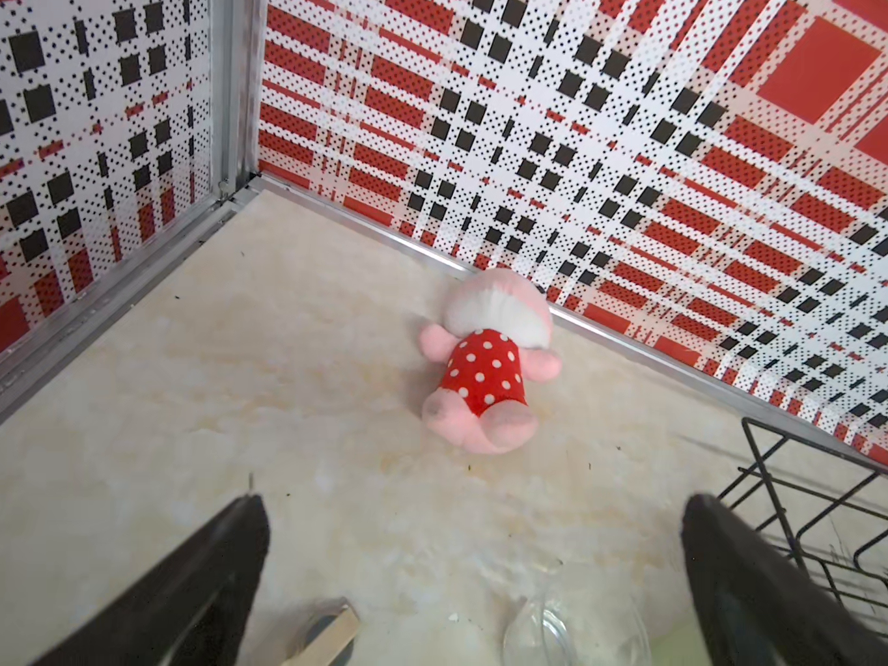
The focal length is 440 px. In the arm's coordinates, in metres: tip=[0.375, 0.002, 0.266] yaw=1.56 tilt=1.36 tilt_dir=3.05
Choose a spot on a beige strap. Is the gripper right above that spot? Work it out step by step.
Beige strap: at (340, 631)
Spot straight below the gripper: below the image
Gap right in the image ≈ 0.011 m
Gap up in the image ≈ 0.036 m
Image right, in the arm's axes = (cos(yaw), sin(yaw)) = (cos(1.56), sin(1.56)) = (0.011, 1.000)
Image up, in the arm's axes = (-sin(yaw), cos(yaw)) = (-1.000, 0.011)
Move = gap right × image right + gap up × image up = 0.011 × (0.011, 1.000) + 0.036 × (-1.000, 0.011) = (-0.036, 0.011) m
Target = tip + move = (0.375, 0.002) + (-0.036, 0.011) = (0.339, 0.013) m
Length of the move = √((-0.036)² + 0.011²) = 0.038 m
Lined up (within 0.02 m)? 0.038 ≥ 0.02, so no
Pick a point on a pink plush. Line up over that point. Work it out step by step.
Pink plush: at (492, 336)
Spot straight below the gripper: below the image
Gap right in the image ≈ 0.095 m
Gap up in the image ≈ 0.239 m
Image right, in the arm's axes = (cos(yaw), sin(yaw)) = (cos(1.56), sin(1.56)) = (0.011, 1.000)
Image up, in the arm's axes = (-sin(yaw), cos(yaw)) = (-1.000, 0.011)
Move = gap right × image right + gap up × image up = 0.095 × (0.011, 1.000) + 0.239 × (-1.000, 0.011) = (-0.238, 0.098) m
Target = tip + move = (0.375, 0.002) + (-0.238, 0.098) = (0.137, 0.100) m
Length of the move = √((-0.238)² + 0.098²) = 0.257 m
Lined up already (within 0.02 m)? 0.257 ≥ 0.02, so no
